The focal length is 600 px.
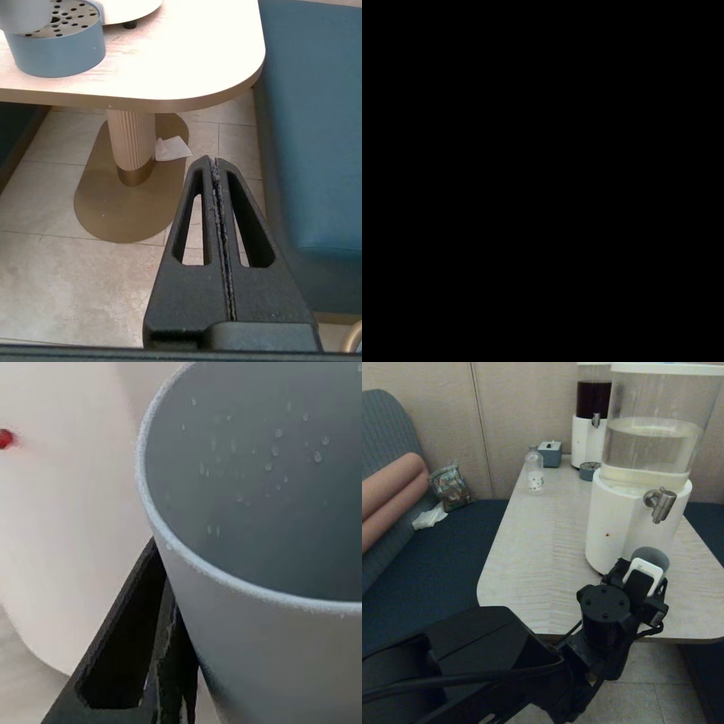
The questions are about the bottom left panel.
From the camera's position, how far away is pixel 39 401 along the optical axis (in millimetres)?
196

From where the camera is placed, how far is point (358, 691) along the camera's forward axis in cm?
7.0

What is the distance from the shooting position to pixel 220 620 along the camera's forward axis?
0.249 feet

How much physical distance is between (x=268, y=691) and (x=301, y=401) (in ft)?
0.209

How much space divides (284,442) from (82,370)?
0.088 metres

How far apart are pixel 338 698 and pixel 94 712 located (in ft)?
0.108

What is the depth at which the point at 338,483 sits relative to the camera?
0.425 ft

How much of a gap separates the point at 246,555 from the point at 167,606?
0.034 m

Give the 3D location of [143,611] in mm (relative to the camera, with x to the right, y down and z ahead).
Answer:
(-6, 12, 104)

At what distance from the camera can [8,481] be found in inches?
8.67

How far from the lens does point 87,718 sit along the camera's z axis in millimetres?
83

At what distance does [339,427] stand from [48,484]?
119 millimetres

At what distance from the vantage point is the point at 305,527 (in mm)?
135

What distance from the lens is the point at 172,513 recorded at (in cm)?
10.1

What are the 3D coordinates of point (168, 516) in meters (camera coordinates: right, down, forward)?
(-0.002, -0.004, 0.098)

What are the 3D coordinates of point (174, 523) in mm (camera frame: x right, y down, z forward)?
(-1, -3, 101)

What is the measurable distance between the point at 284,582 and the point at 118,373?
0.088 metres

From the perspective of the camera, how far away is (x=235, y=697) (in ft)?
0.290
